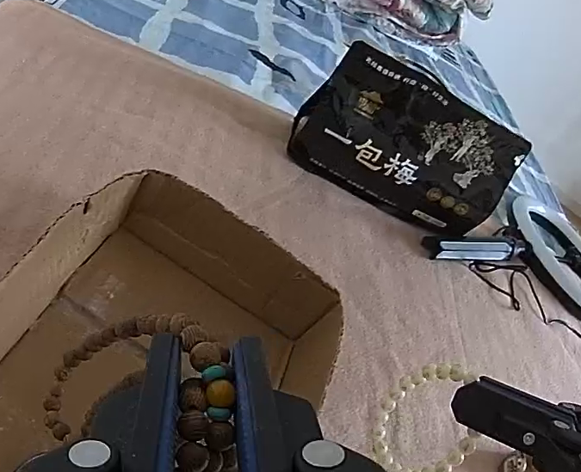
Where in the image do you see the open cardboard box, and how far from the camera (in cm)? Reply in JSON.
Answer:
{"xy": [72, 242], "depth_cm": 30.1}

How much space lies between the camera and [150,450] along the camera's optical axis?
0.259ft

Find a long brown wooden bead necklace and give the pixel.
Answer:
(201, 432)

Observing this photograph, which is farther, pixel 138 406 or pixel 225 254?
pixel 225 254

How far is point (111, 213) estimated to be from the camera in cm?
33.7

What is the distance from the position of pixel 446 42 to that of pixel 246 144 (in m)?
0.86

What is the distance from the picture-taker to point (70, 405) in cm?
26.2

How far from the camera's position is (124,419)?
0.285 feet

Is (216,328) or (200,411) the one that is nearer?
(200,411)

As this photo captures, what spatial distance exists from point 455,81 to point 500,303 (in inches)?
31.07

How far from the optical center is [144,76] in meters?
0.52

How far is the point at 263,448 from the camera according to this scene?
0.08 m

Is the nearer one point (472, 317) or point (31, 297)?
point (31, 297)

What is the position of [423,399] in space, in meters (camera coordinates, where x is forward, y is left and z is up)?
(0.427, -0.116, -0.137)

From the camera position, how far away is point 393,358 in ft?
1.45

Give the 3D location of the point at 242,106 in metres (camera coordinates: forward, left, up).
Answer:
(0.574, 0.051, 0.144)

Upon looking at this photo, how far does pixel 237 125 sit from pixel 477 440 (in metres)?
0.39

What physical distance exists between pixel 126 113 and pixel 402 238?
0.32 m

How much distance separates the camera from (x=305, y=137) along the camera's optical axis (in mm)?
543
